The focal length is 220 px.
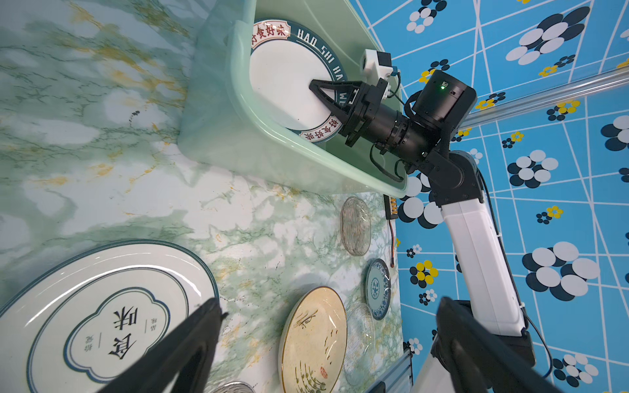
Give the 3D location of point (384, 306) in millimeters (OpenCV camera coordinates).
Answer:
(168, 346, 654)

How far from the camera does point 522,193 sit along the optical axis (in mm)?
672

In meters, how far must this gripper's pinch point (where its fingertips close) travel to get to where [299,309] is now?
0.35

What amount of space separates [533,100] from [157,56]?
95.0 cm

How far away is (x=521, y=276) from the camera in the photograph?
637 millimetres

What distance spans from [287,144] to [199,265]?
202 mm

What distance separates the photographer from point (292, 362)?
0.38 meters

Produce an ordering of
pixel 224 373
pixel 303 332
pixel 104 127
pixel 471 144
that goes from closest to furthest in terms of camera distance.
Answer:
pixel 104 127
pixel 224 373
pixel 303 332
pixel 471 144

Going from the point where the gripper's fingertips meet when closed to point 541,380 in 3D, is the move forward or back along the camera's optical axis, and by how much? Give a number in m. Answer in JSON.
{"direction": "back", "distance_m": 0.036}

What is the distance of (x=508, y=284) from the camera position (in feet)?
1.03

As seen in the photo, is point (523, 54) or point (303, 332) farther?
point (523, 54)

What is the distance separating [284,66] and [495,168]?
2.451ft

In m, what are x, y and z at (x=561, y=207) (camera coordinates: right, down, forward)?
(0.650, 0.067, 0.615)

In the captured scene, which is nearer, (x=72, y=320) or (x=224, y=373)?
(x=72, y=320)

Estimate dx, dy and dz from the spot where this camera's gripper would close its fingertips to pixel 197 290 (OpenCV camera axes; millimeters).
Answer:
(-166, 78, 186)

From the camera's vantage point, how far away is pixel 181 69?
1.025 feet

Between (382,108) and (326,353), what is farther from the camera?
(326,353)

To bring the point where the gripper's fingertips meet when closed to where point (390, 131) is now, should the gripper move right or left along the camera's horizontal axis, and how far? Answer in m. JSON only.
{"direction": "right", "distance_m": 0.093}

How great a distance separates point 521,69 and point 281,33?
659 mm

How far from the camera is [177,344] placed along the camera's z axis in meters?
0.07

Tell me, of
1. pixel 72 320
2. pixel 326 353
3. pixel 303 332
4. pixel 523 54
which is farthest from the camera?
pixel 523 54

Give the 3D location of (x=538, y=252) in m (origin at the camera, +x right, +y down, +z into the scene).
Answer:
(0.596, 0.188, 0.624)

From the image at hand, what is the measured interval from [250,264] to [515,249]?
750mm

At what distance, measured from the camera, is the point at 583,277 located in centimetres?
56.3

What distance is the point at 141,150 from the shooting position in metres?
0.26

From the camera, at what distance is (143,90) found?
274mm

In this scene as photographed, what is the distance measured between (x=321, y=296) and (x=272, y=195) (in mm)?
211
